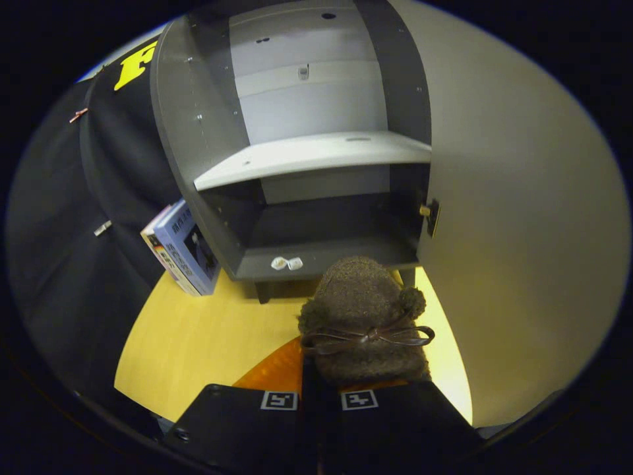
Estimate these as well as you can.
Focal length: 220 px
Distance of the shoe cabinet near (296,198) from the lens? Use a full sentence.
The shoe cabinet near (296,198) lies at roughly 58.1cm from the camera.
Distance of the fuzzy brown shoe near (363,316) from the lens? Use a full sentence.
The fuzzy brown shoe near (363,316) lies at roughly 11.6cm from the camera.
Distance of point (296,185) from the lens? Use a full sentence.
Point (296,185) lies at roughly 55.5cm from the camera.
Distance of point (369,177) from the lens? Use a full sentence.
Point (369,177) lies at roughly 53.1cm from the camera.
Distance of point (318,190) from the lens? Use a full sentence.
Point (318,190) lies at roughly 56.5cm from the camera.
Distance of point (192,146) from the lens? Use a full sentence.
Point (192,146) lies at roughly 25.5cm from the camera.
